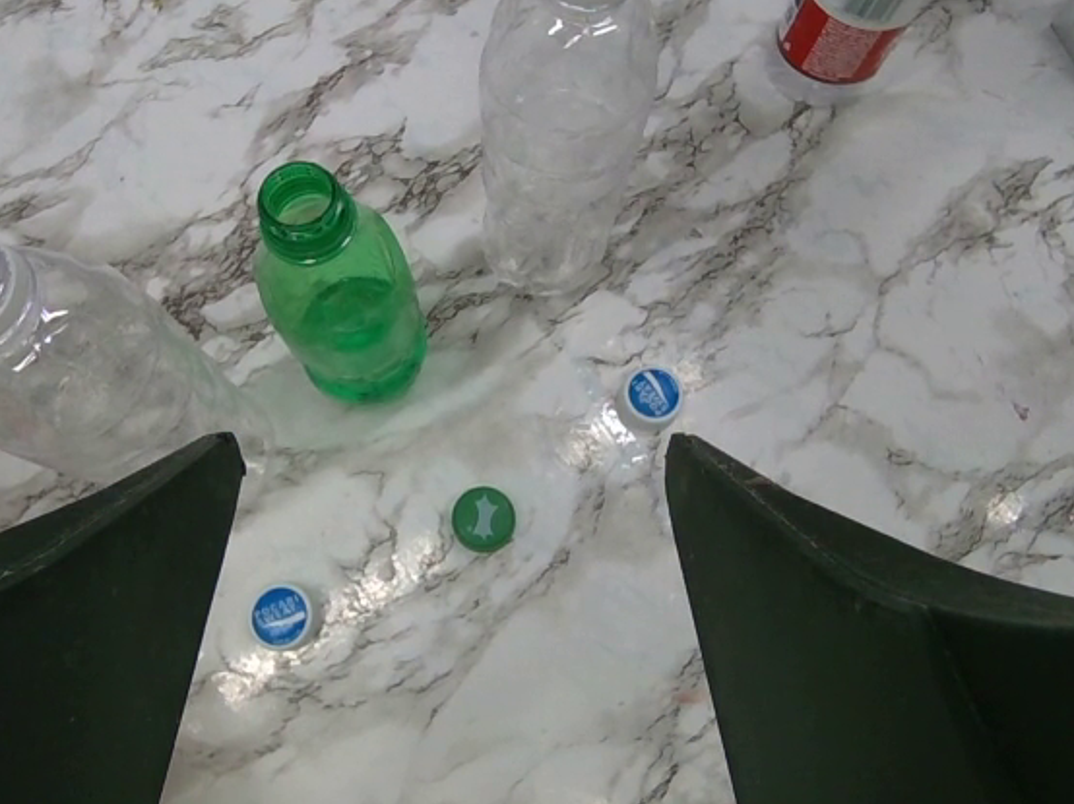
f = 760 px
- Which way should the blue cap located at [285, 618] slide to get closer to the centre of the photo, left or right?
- Right
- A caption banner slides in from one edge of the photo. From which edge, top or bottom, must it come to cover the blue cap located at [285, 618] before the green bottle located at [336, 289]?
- Bottom
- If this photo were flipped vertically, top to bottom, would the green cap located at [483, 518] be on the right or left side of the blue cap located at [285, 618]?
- Right
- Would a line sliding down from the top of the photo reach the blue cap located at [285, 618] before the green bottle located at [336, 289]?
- No
